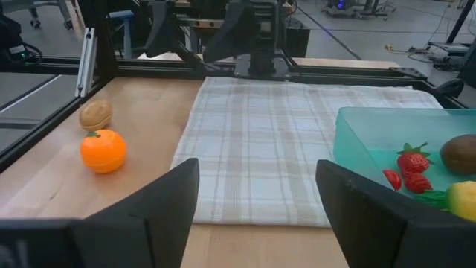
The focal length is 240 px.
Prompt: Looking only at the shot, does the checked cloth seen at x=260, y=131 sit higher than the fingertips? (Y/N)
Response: Y

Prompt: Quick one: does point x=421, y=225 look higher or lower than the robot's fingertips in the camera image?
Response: lower

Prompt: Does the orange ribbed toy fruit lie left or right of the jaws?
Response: left

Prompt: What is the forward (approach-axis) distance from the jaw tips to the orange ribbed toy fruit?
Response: approx. 6.9 in

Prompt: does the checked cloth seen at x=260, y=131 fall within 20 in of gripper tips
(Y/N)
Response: Y

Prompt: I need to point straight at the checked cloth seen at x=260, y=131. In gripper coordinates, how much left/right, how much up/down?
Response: right 1.1 in, then down 3.2 in

